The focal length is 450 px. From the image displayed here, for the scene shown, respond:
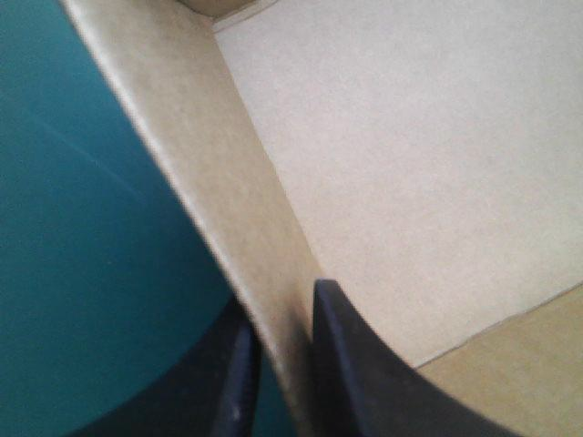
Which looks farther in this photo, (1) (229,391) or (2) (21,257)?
(2) (21,257)

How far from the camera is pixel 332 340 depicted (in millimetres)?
88

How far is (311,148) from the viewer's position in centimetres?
17.9

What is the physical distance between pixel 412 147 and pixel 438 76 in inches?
1.14

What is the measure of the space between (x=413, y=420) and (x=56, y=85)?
0.595 ft

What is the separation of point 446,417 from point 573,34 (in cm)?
17.9

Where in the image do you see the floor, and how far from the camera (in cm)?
(82,237), 19.3 cm

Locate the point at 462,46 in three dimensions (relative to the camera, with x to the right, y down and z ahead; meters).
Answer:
(0.068, -0.058, 0.177)

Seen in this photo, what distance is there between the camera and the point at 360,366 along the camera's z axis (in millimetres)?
77

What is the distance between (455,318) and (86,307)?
0.523 feet

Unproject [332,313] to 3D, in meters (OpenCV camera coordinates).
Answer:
(0.010, 0.025, 0.096)

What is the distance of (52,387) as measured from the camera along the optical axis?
20.2 centimetres

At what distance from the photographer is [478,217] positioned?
0.618 ft

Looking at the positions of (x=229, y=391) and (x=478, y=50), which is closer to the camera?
(x=229, y=391)

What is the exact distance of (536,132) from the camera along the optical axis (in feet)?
0.607

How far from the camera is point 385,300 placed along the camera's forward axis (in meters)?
0.191

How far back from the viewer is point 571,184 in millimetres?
192
